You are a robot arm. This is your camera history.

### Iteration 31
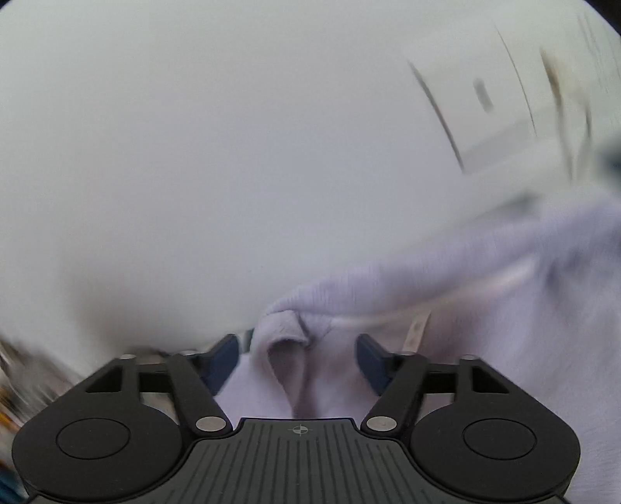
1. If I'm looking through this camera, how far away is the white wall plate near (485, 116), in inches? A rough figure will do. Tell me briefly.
I'd estimate 7 inches.

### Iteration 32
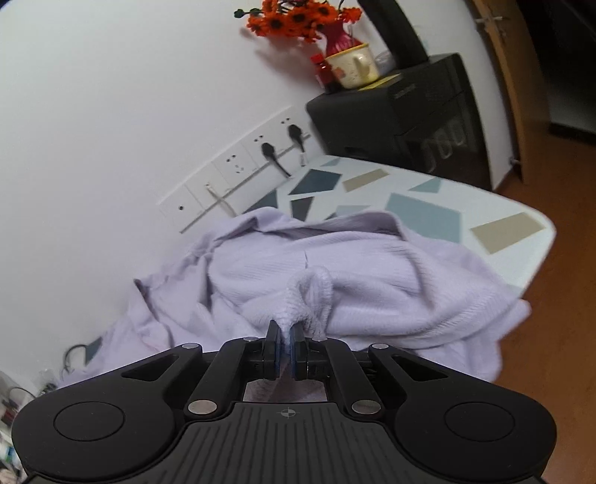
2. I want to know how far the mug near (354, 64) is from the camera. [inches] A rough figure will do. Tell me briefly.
It's 18 inches away.
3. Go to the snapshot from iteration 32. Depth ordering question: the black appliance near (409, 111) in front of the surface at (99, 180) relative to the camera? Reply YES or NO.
YES.
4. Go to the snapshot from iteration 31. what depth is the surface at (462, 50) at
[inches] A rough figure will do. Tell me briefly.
Roughly 5 inches.
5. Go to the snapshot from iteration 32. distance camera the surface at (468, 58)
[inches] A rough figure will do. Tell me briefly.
Somewhere near 28 inches.
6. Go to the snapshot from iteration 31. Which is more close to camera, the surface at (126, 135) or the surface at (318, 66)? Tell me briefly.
The surface at (318, 66) is closer.
